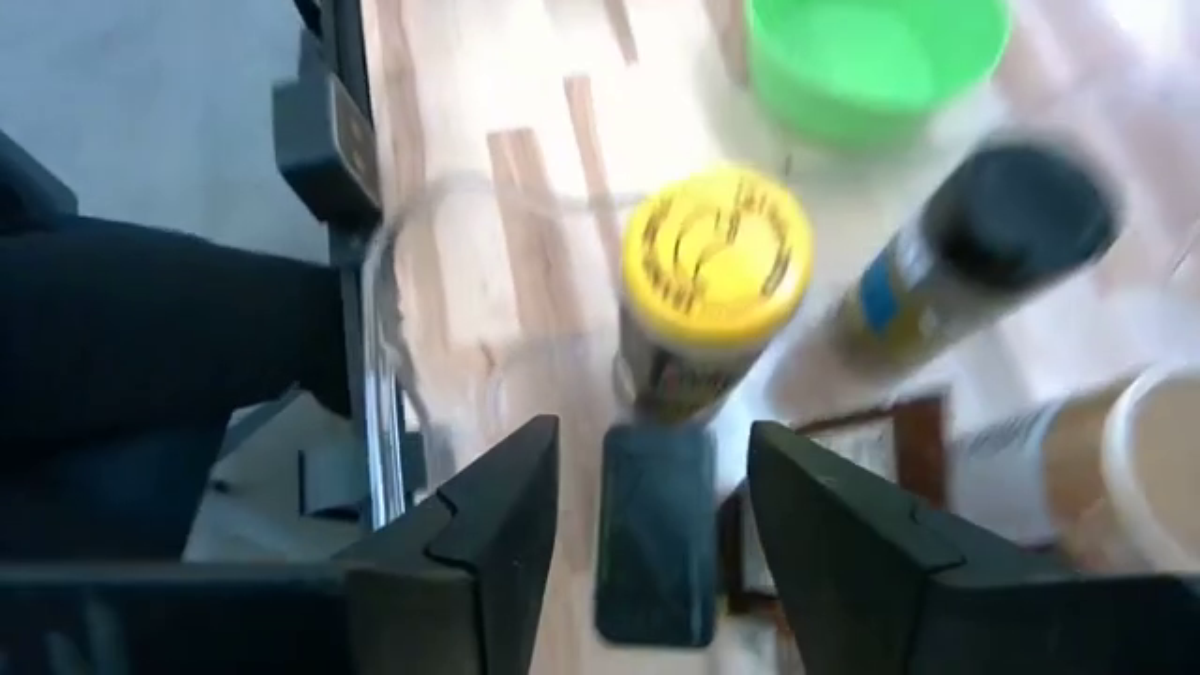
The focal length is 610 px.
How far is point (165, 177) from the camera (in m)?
1.246
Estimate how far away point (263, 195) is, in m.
1.228
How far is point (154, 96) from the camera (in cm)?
132.0
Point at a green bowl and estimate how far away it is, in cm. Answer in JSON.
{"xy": [859, 62], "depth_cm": 31.6}
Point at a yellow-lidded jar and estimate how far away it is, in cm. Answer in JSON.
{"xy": [719, 235], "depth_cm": 15.4}
